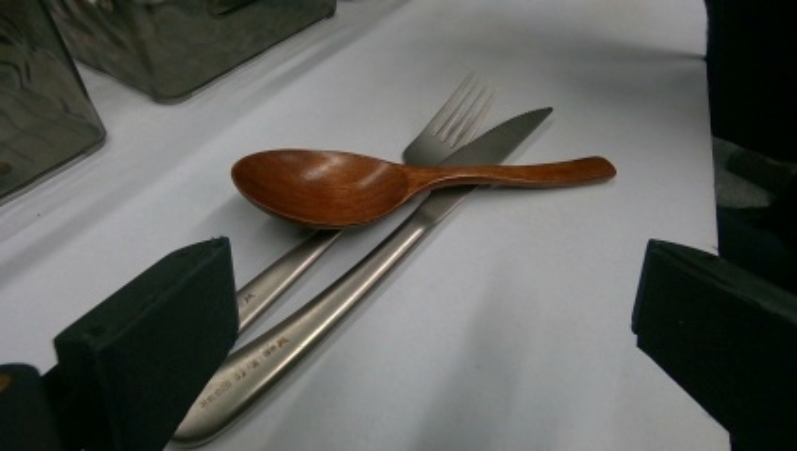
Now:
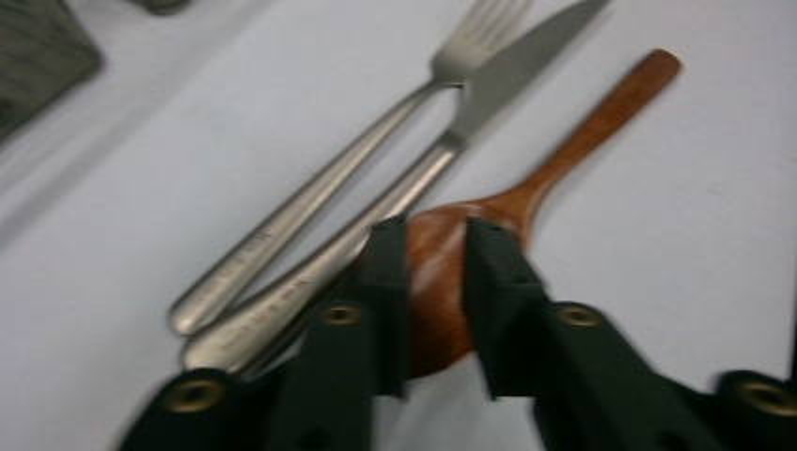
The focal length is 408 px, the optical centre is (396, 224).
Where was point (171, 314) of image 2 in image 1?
hidden
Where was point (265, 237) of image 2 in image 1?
[249, 297]
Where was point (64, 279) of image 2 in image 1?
[38, 335]
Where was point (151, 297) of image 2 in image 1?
hidden
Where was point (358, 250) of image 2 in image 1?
[339, 311]
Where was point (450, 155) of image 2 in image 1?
[420, 230]
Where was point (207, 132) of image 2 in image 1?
[199, 202]
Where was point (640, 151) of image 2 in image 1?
[582, 231]
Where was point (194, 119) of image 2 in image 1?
[188, 191]
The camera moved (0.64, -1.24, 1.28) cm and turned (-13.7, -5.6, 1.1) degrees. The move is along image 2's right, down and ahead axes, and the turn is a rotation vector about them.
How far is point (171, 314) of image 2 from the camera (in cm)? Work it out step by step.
In image 1: hidden, so can't triangulate
Estimated depth ~ 12.0 cm
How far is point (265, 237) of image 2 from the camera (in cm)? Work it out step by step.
In image 1: (249, 297)
Lens distortion: small
Without the rotation = (249, 297) rotated by (13.7, 5.6, -1.1) degrees = (295, 200)
Disparity in y = 200 - 237 = -37 px
Pixels from centre = 200 - 224 = -24 px
Depth = (focal length * move down - pixels from centre * move ahead) / disparity = (408 * (-1.24) - (-24) * 1.28) / (-37) = (-505.92 - (-30.72)) / (-37) = -475.2 / (-37) = 12.8 cm
